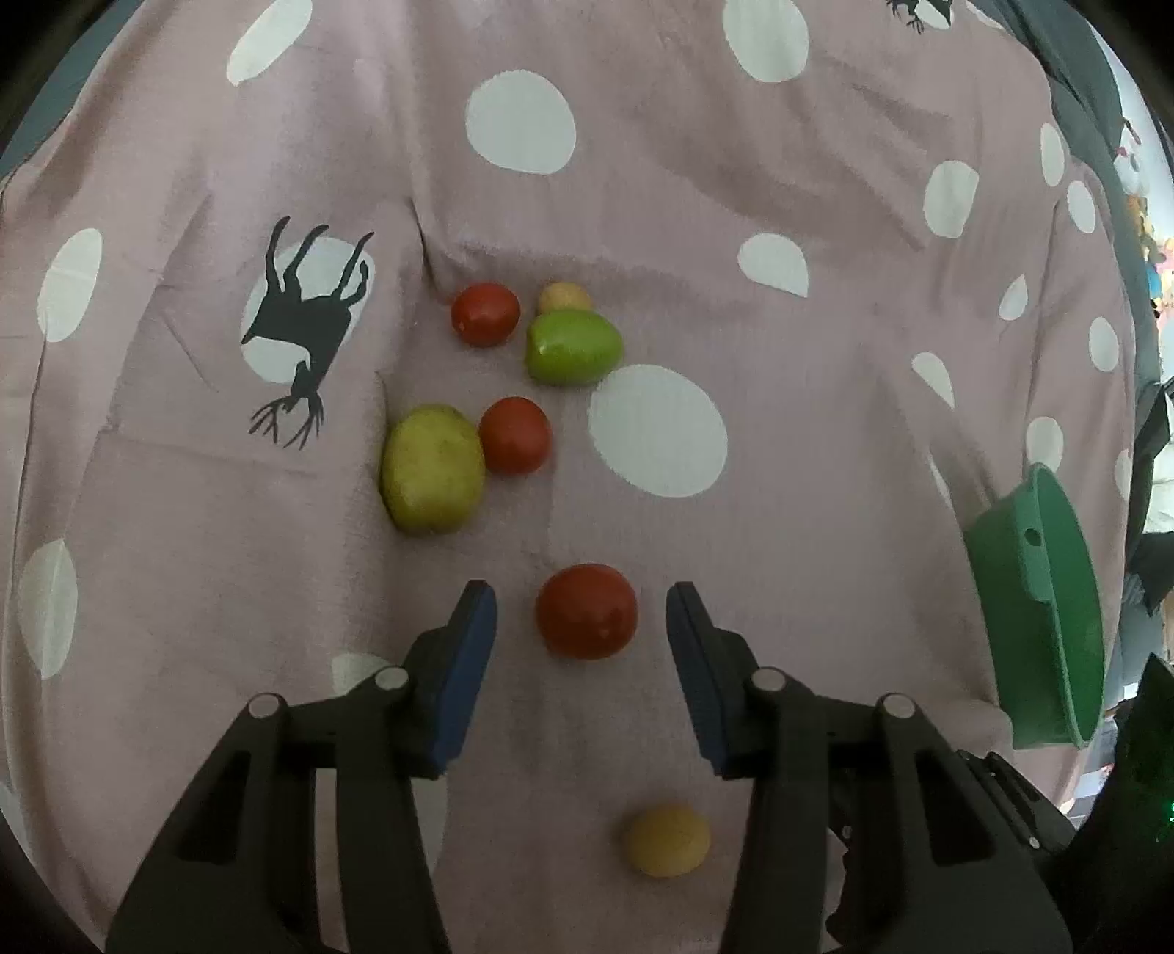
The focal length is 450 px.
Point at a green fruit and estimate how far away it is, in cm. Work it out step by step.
Position in the image: (574, 347)
Edge pixels: (572, 387), (577, 309)
Apparent size = sqrt((577 - 572)**2 + (387 - 309)**2) = 78 px
Real size ~ 3.2 cm
Depth = focal length * real size / apparent size = 450 * 3.2 / 78 = 18.5 cm
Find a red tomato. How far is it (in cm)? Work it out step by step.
Position in the image: (585, 611)
Edge pixels: (535, 612), (638, 612)
Apparent size = 638 - 535 = 103 px
Real size ~ 3.1 cm
Depth = focal length * real size / apparent size = 450 * 3.1 / 103 = 13.5 cm
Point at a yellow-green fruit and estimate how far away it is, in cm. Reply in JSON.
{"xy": [434, 470], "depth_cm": 12.7}
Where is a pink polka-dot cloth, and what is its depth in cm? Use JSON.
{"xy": [661, 184], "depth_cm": 23.1}
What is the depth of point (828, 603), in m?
0.18
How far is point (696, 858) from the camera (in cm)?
9.9
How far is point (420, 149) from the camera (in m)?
0.15
